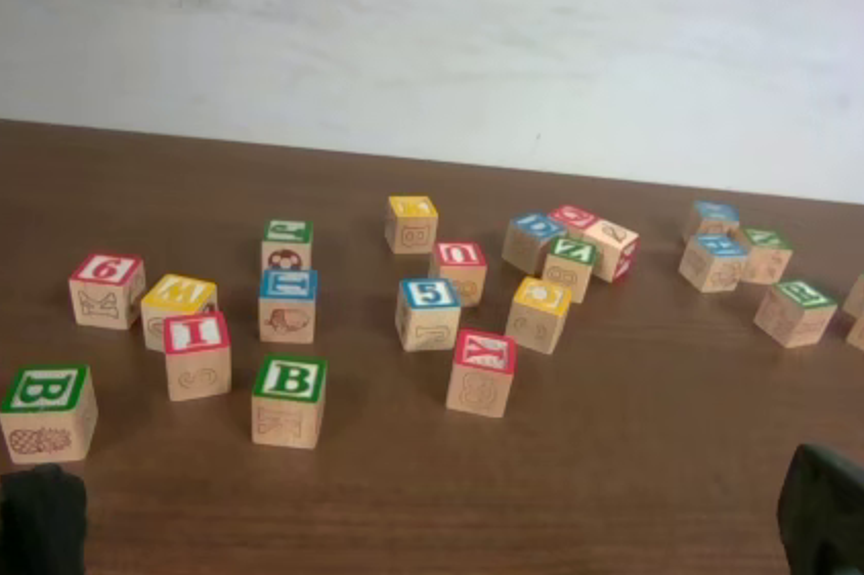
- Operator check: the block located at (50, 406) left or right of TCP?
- Left.
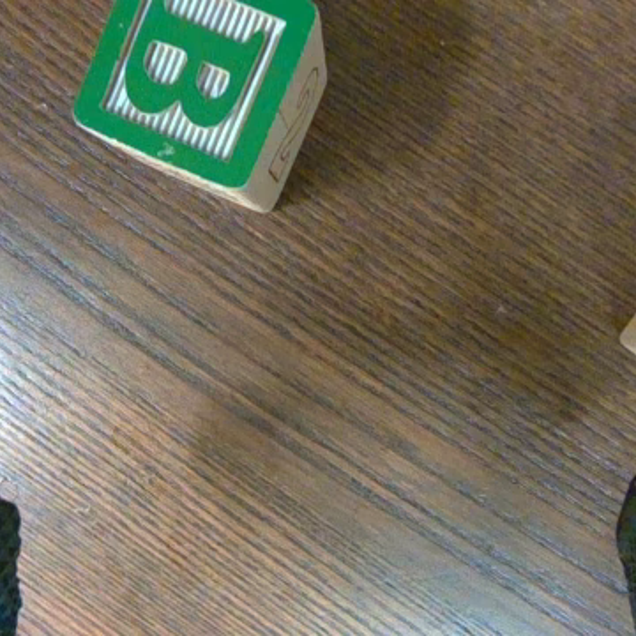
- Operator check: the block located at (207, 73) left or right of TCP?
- Left.
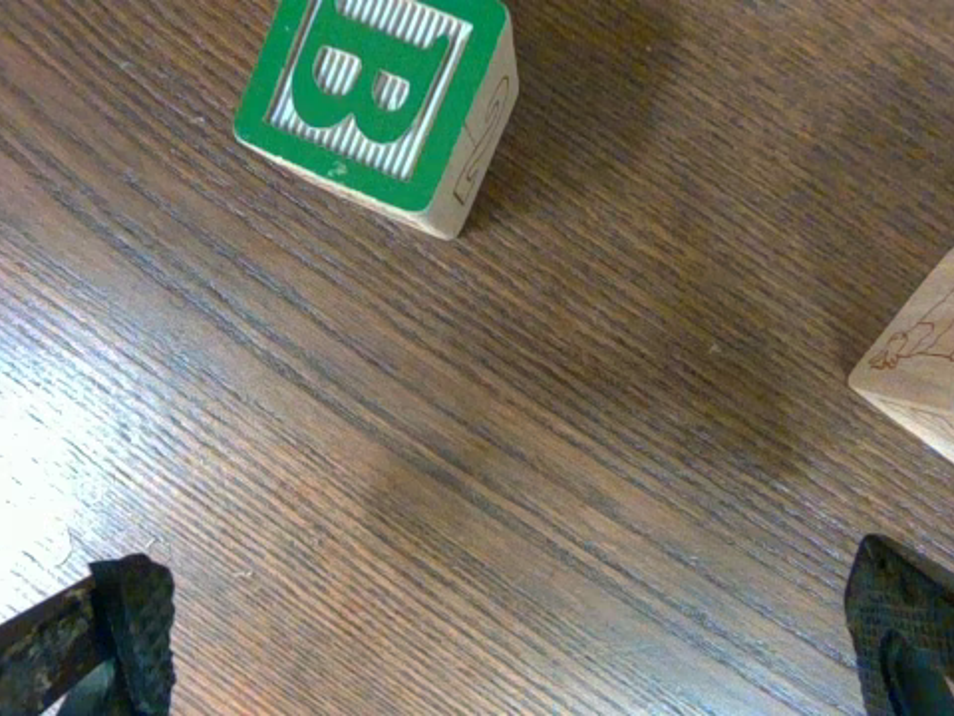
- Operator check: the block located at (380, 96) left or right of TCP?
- Left.
